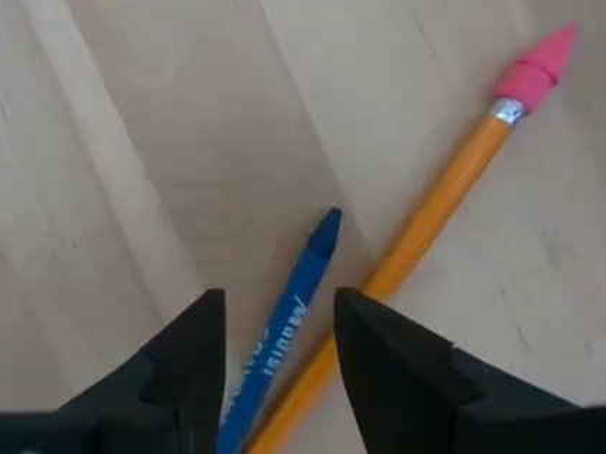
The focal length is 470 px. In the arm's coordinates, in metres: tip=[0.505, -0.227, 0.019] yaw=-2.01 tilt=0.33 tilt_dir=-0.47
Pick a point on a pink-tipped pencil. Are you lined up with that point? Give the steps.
Pink-tipped pencil: pixel (453, 174)
Where the gripper would land: (279, 296)
Offset right in the image ≈ 0.047 m
Offset up in the image ≈ 0.033 m
Image right, in the arm's axes = (cos(yaw), sin(yaw)) = (cos(-2.01), sin(-2.01)) = (-0.425, -0.905)
Image up, in the arm's axes = (-sin(yaw), cos(yaw)) = (0.905, -0.425)
Move = offset right × image right + offset up × image up = 0.047 × (-0.425, -0.905) + 0.033 × (0.905, -0.425) = (0.010, -0.057) m
Goal = tip + move = (0.505, -0.227) + (0.010, -0.057) = (0.515, -0.284) m
Distance to move = √(0.010² + (-0.057)²) = 0.058 m
Lined up (within 0.02 m)? 0.058 ≥ 0.02, so no
